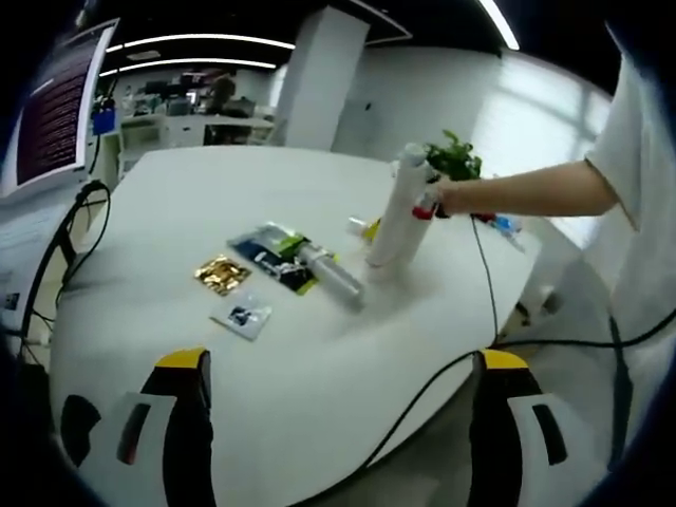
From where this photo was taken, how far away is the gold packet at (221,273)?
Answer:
~28.3 centimetres
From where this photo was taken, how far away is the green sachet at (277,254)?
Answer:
~34.8 centimetres
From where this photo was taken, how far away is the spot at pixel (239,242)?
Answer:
~34.7 centimetres
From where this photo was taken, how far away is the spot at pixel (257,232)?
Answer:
~38.0 centimetres
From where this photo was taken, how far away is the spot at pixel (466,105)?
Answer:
~197.8 centimetres
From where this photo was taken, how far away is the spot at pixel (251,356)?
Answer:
~20.5 centimetres
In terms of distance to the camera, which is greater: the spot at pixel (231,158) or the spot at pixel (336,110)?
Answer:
The spot at pixel (336,110)
